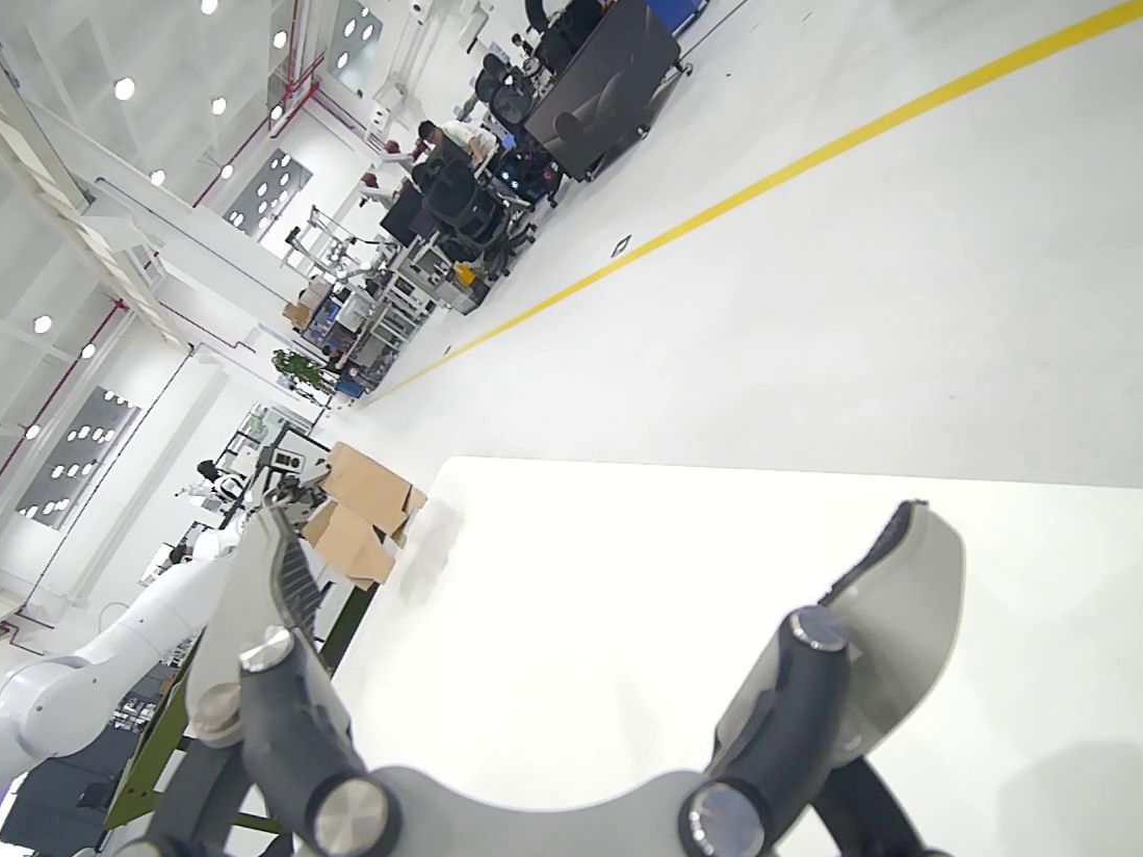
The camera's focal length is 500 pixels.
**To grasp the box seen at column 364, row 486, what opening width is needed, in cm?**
7.9

